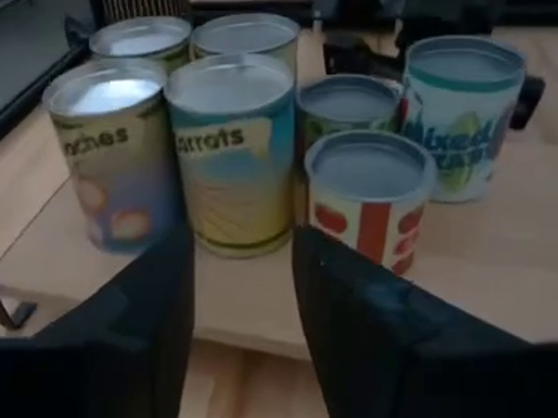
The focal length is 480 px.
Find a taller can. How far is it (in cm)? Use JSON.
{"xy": [451, 119], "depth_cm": 27.6}
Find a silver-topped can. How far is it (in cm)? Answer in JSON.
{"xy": [151, 37], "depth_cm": 31.9}
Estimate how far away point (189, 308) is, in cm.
9.2
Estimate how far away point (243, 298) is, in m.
0.265
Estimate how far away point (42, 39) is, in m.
3.432
